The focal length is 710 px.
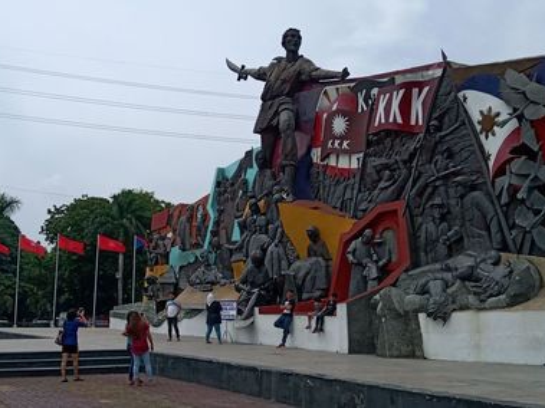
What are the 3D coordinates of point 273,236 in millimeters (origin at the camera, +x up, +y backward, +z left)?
(-1055, -23301, -42)

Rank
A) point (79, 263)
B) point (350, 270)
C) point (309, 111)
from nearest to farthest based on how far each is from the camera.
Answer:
point (350, 270) → point (309, 111) → point (79, 263)

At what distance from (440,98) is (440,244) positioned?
12.2ft

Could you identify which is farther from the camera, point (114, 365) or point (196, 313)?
point (196, 313)

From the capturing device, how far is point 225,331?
73.7ft

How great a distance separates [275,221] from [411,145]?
258 inches

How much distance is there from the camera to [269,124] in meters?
25.1

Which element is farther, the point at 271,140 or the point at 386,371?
the point at 271,140

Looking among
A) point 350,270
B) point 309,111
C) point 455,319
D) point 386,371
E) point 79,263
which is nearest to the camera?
point 386,371

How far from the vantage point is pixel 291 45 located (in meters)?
25.2

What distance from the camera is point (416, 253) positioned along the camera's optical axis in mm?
17524

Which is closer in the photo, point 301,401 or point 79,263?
point 301,401

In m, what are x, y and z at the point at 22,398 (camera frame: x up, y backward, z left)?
(-3.17, -11.42, 4.07)

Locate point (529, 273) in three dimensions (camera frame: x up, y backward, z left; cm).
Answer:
(-136, -1424, -502)

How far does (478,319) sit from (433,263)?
3058 millimetres

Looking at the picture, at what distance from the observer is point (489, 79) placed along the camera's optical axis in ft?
55.2

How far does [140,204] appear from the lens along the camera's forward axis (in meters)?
59.0

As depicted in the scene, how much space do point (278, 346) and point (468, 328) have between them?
640 centimetres

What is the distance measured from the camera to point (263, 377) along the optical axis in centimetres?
1181

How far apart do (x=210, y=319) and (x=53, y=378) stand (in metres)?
6.74

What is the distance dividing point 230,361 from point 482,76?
9.00 meters

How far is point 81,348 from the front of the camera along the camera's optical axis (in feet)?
60.8

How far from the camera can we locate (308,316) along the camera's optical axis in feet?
61.0
